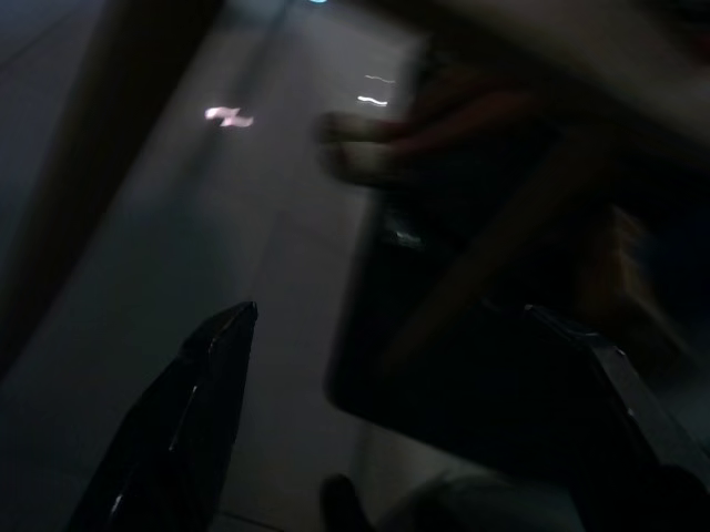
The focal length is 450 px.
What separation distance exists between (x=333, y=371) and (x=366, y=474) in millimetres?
197

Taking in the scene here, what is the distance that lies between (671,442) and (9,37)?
1.146m

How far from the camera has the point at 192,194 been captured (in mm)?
851

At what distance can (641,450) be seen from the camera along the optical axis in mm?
67

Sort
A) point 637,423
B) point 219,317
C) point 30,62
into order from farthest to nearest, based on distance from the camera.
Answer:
point 30,62, point 219,317, point 637,423

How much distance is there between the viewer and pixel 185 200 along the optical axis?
2.750ft

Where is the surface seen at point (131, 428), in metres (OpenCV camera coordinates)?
(-0.036, 0.025, 0.071)

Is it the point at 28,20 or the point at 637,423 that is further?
the point at 28,20

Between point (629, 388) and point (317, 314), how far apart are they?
831mm

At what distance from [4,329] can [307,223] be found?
60.1 centimetres

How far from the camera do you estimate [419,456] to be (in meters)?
0.893

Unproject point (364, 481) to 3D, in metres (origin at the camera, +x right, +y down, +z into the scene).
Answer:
(0.011, 0.389, 0.814)

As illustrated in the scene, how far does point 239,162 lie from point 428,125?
1.323 feet

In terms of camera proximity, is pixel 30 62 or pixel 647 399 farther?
pixel 30 62

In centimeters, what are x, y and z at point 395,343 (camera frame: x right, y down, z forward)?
(7.1, 14.1, 85.6)

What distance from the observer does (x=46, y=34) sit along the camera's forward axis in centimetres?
86.3

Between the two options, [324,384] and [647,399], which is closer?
[647,399]

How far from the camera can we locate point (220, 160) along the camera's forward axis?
2.993ft

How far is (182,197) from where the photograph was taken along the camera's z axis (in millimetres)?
837

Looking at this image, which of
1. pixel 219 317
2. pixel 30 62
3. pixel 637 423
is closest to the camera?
pixel 637 423

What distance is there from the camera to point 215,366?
0.275 feet

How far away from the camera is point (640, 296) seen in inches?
36.72
